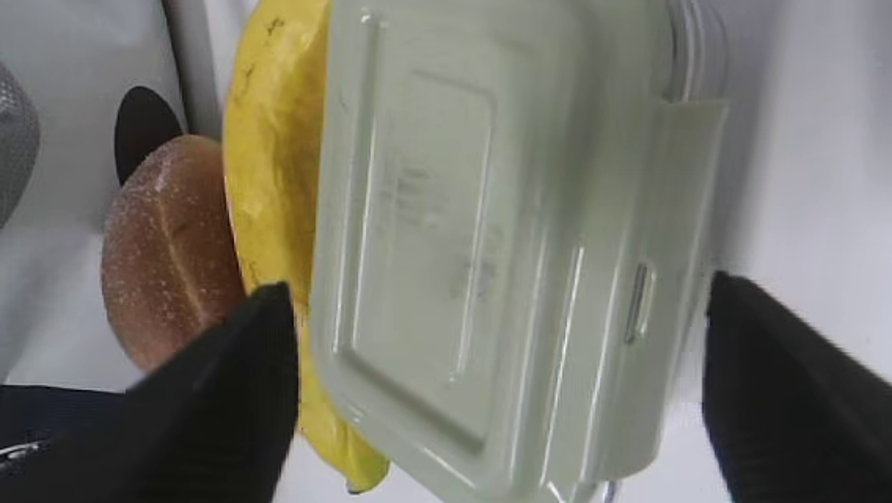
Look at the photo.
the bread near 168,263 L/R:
Left
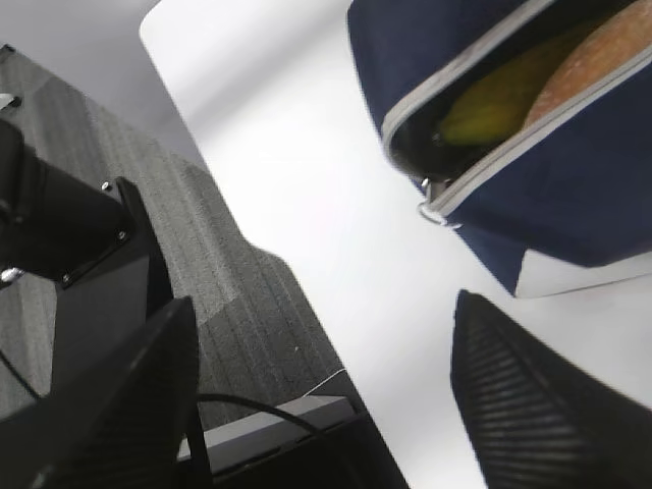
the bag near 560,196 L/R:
Right
